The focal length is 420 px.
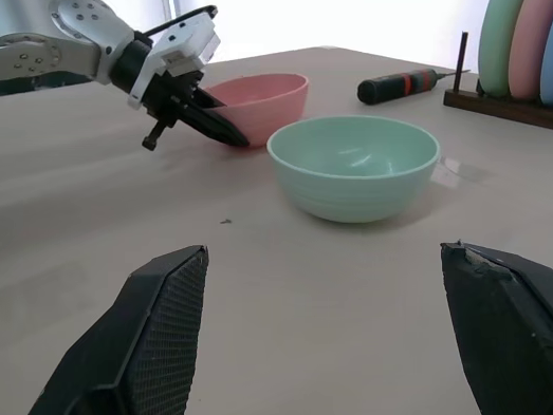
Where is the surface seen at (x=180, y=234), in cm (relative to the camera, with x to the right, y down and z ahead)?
(-7.2, 2.1, 31.7)

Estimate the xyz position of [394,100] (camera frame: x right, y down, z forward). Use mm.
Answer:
(170, -153, 594)

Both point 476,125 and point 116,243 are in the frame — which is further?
point 476,125

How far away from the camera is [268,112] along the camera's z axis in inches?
16.70

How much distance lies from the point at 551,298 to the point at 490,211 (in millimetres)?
286

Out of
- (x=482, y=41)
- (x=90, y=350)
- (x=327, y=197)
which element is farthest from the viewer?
(x=482, y=41)

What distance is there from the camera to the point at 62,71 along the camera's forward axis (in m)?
0.379

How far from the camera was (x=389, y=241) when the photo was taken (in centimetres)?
29.4

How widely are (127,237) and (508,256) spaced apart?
0.287 metres

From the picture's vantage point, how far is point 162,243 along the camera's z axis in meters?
0.309

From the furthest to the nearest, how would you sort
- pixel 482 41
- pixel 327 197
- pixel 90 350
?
pixel 482 41 > pixel 327 197 > pixel 90 350

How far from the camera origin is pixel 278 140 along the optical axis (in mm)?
339

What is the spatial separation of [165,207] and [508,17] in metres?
0.430

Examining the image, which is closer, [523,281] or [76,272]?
[523,281]

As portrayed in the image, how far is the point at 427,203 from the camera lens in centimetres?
33.6

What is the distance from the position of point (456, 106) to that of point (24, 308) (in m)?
0.540

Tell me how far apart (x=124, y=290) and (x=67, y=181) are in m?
0.380

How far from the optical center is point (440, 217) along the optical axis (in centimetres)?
31.8

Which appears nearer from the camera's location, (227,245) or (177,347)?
(177,347)

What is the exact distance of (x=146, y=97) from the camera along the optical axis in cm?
38.9

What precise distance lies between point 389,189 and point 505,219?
11.2 centimetres

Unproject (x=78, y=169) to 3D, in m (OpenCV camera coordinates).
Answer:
(-0.202, -0.039, 0.430)

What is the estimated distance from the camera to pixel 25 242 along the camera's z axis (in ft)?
1.052
